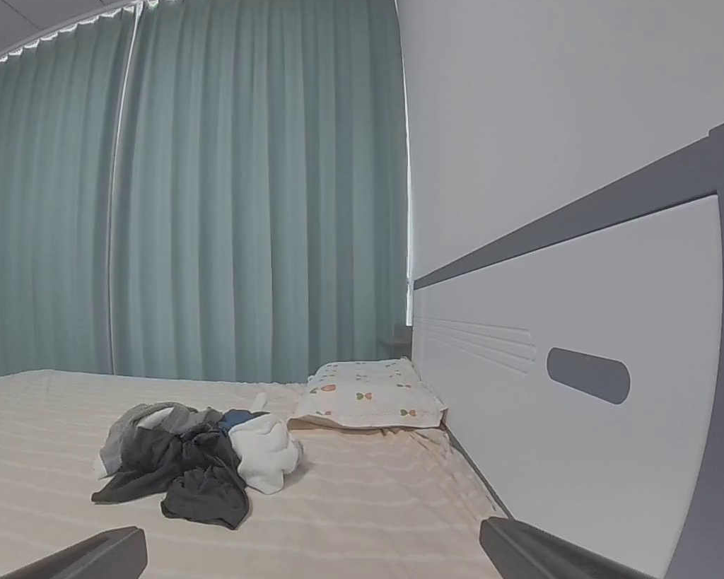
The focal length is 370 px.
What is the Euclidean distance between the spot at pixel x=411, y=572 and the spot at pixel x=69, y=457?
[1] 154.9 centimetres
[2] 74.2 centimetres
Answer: 2
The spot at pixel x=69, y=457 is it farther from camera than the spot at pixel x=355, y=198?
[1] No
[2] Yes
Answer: 1
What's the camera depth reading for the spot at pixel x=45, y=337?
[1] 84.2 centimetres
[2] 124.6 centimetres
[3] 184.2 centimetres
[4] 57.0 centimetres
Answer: 3
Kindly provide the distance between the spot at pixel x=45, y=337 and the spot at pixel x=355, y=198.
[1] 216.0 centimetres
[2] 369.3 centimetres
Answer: 1
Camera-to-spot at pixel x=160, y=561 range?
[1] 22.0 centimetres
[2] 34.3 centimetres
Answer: 2
